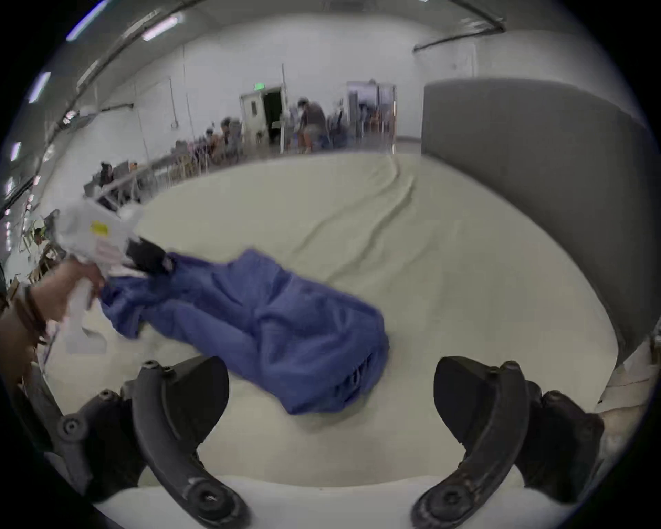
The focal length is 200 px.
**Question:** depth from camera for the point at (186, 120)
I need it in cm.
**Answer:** 414.6 cm, roughly.

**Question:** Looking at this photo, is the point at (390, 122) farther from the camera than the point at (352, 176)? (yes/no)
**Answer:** yes

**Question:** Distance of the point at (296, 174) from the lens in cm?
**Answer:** It's 70.6 cm away.

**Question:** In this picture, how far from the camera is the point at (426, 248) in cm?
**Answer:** Somewhere near 31.0 cm.

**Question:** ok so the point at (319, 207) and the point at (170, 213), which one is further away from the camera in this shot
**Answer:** I'd go with the point at (170, 213).

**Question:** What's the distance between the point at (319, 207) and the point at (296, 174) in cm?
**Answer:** They're about 34.9 cm apart.

